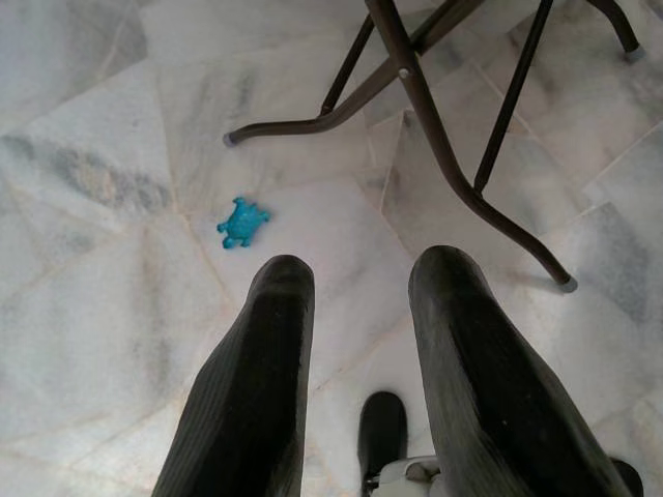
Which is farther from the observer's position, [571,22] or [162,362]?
[571,22]

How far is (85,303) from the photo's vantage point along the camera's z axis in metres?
0.717

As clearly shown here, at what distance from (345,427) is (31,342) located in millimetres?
545

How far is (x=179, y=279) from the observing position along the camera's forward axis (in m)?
0.716

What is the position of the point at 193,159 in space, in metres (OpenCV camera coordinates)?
(-0.265, -0.165, 0.779)

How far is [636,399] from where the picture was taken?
24.48 inches

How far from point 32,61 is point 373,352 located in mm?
920

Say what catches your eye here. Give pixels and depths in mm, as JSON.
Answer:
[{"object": "blue toy", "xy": [241, 222], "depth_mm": 720}]

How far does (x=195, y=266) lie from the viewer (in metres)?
0.720

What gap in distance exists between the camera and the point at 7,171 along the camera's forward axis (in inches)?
31.58

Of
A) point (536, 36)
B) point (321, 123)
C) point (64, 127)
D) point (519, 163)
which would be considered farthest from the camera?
point (64, 127)

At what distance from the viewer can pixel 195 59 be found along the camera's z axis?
2.797 feet

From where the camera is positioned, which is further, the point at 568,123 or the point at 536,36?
the point at 568,123

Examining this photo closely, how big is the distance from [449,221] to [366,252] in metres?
0.150

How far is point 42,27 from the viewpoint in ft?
2.959

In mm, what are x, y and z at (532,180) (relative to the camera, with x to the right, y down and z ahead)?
(341, -119, 727)

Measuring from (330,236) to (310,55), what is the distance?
1.272 ft

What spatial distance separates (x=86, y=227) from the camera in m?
0.755
